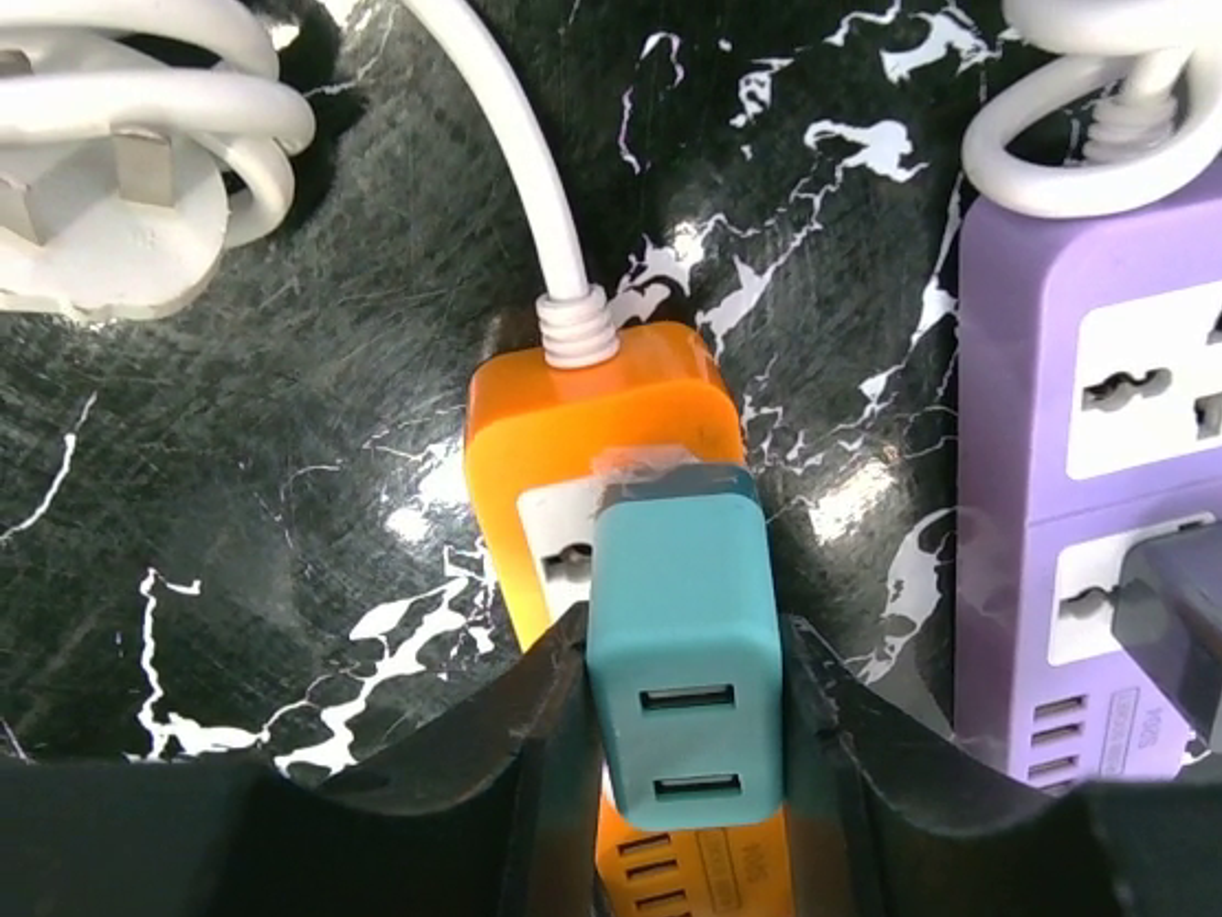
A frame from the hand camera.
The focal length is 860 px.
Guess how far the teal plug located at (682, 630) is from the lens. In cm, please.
11.2
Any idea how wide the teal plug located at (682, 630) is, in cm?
2.6
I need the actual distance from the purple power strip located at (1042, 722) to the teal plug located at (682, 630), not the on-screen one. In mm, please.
123
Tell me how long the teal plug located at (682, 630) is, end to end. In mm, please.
57
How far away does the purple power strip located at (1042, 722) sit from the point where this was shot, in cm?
19.9
